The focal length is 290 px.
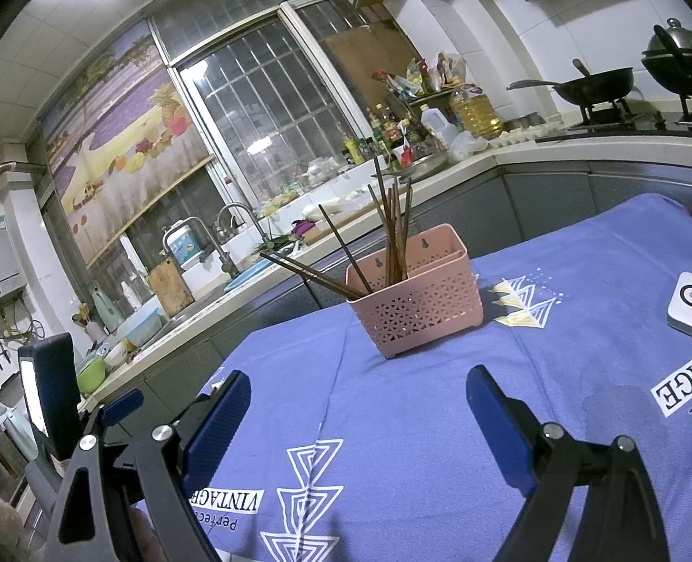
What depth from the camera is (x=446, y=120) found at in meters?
1.053

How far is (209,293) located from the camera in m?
1.286

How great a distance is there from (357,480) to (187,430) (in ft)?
0.803

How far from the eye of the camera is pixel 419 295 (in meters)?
0.352

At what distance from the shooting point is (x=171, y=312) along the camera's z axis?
1.319 metres

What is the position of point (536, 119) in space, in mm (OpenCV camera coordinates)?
(767, -677, 880)

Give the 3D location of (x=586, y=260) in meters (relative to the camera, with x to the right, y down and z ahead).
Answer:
(0.362, -0.036, 0.332)

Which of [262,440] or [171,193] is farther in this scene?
[171,193]

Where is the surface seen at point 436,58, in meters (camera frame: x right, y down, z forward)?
(0.410, -1.057, 1.040)

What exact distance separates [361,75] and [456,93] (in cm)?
56.3

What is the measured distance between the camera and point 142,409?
890 mm

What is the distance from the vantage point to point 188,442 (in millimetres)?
67

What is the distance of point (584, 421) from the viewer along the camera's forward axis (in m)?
0.170

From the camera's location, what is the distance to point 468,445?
0.737 ft

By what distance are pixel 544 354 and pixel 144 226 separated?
173.5 cm

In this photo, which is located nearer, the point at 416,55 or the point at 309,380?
the point at 309,380

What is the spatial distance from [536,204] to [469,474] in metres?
0.850

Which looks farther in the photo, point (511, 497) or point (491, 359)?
point (491, 359)

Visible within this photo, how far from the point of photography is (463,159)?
982 millimetres

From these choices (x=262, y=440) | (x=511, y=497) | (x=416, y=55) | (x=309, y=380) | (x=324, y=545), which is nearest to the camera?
(x=511, y=497)

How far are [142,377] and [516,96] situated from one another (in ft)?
6.354

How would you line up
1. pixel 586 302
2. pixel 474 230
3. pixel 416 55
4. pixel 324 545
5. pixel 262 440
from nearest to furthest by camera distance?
pixel 324 545
pixel 586 302
pixel 262 440
pixel 474 230
pixel 416 55

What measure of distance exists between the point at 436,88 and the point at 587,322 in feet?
4.112
